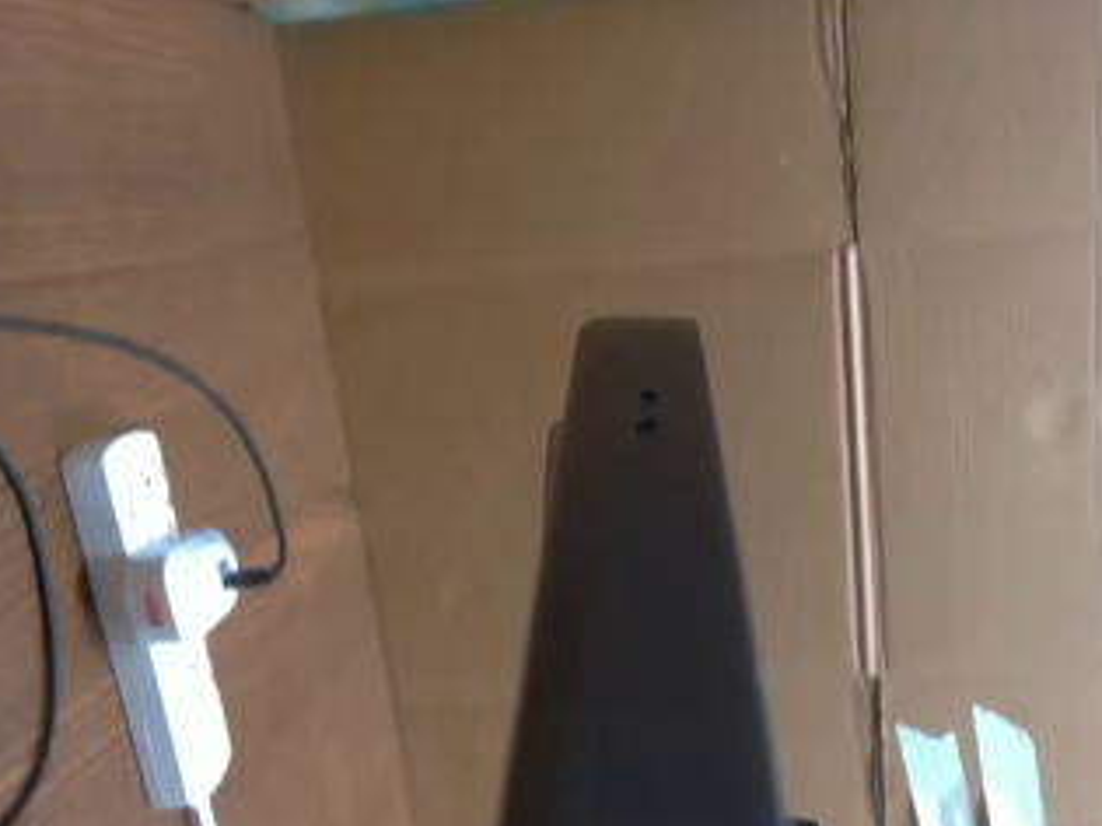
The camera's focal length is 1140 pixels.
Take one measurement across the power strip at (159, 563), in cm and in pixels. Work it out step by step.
Actual size ≈ 20.3 cm
Edges: (126, 436), (216, 781)
Size in the image = √((216 − 126)² + (781 − 436)²) = 357 px
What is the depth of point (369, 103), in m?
0.89
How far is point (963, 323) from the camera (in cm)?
90.2
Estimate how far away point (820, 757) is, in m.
1.01
